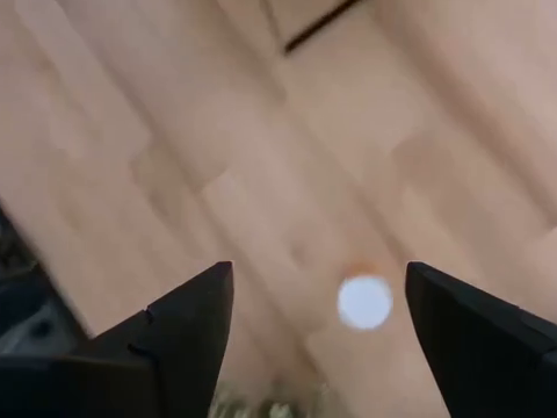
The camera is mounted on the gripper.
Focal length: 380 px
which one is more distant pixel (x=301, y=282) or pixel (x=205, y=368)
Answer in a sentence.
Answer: Pixel (x=301, y=282) is farther.
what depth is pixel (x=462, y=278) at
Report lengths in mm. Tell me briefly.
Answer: Approximately 366 mm.
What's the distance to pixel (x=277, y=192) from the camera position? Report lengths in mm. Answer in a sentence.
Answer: That's 391 mm.
